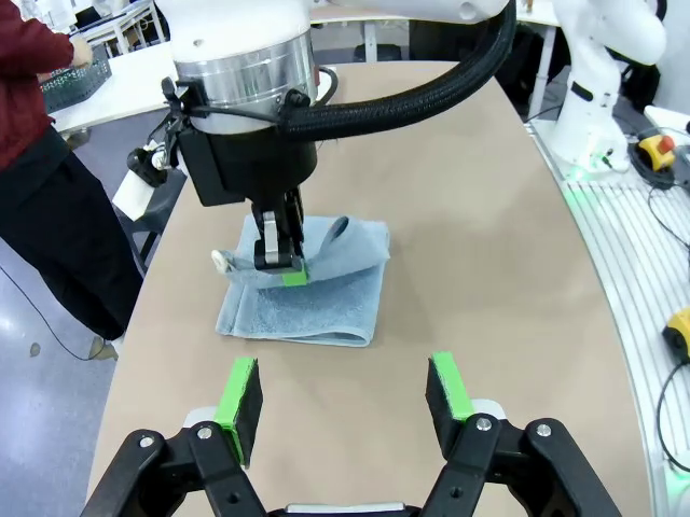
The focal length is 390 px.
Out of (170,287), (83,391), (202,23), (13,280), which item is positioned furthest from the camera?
(13,280)

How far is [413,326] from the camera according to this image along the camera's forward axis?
412 millimetres

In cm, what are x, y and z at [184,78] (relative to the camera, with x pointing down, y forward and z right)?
(-10.6, 19.2, -9.0)

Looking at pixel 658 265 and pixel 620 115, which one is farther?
pixel 620 115

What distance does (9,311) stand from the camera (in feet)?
5.230

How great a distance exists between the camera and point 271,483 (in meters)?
0.321

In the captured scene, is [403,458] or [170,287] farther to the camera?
[170,287]

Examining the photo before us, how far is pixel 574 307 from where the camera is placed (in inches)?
15.89

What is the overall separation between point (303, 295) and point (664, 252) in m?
0.720

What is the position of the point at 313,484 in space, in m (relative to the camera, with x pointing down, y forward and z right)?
(0.201, 0.319, -0.028)

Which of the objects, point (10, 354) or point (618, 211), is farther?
point (10, 354)

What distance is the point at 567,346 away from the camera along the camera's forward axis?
0.376 m

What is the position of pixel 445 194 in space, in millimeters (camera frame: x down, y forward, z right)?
(-100, 534, 144)

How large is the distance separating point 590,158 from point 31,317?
2377 millimetres

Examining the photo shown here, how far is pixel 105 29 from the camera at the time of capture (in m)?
2.310

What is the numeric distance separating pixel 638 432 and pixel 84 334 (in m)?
1.896

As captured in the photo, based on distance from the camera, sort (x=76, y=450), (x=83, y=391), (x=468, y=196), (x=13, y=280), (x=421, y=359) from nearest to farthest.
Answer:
(x=421, y=359)
(x=468, y=196)
(x=76, y=450)
(x=83, y=391)
(x=13, y=280)

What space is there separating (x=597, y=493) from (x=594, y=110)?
838 mm

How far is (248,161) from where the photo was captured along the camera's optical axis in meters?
0.231

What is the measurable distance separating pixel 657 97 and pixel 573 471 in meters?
3.399

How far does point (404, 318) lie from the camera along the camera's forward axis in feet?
1.376

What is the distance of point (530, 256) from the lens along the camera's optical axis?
1.495ft

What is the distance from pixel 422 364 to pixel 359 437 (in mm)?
98
